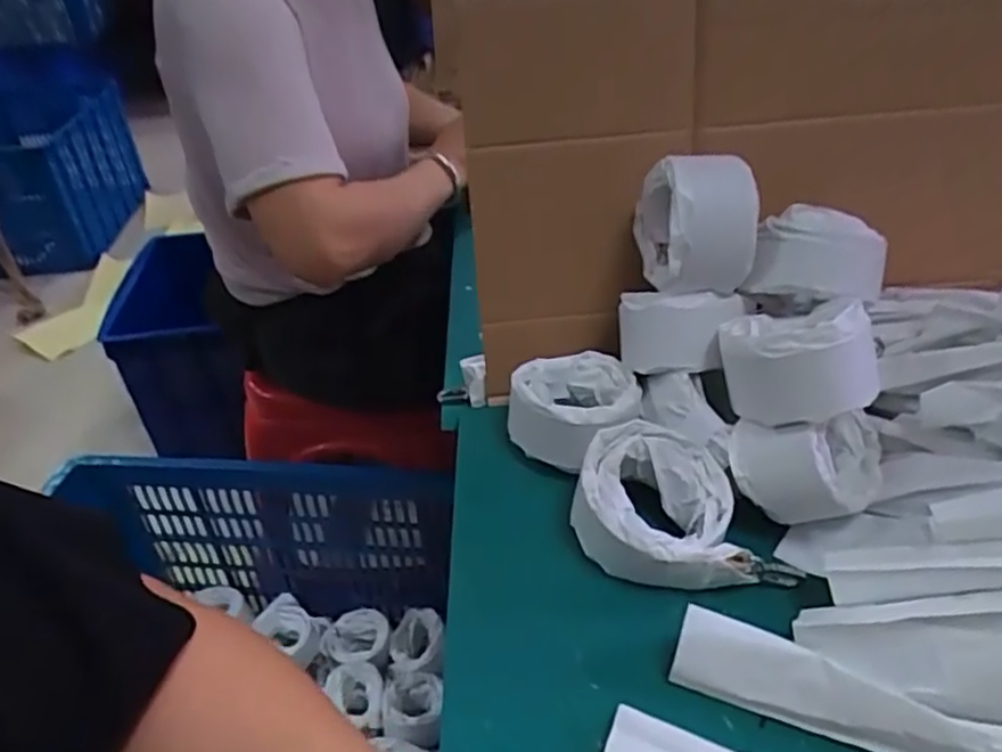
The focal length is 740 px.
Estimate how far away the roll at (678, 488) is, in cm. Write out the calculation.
Opposite edges: (571, 504), (734, 504)
Actual span ≈ 10.1 cm
Apparent span = 734 − 571 = 163 px
Depth = focal length × actual span ÷ apparent span = 740 × 10.1 ÷ 163 = 45.9 cm
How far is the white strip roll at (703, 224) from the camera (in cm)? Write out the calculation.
Opposite edges: (695, 155), (695, 292)
Actual span ≈ 9.1 cm
Apparent span = 292 − 155 = 137 px
Depth = focal length × actual span ÷ apparent span = 740 × 9.1 ÷ 137 = 49.2 cm
